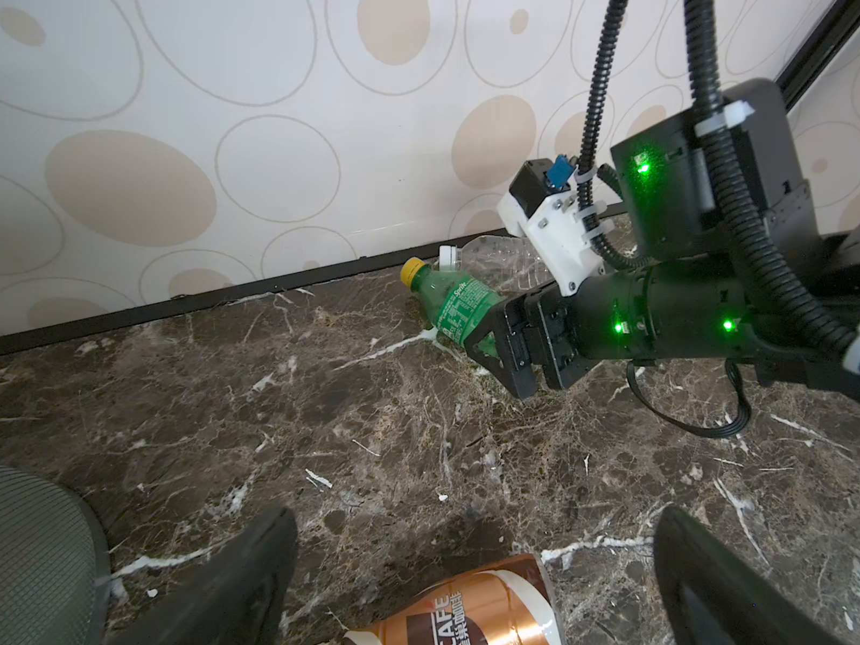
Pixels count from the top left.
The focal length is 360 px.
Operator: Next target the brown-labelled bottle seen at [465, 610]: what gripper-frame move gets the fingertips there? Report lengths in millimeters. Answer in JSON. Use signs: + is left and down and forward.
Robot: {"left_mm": 4, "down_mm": 158, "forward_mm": 63}
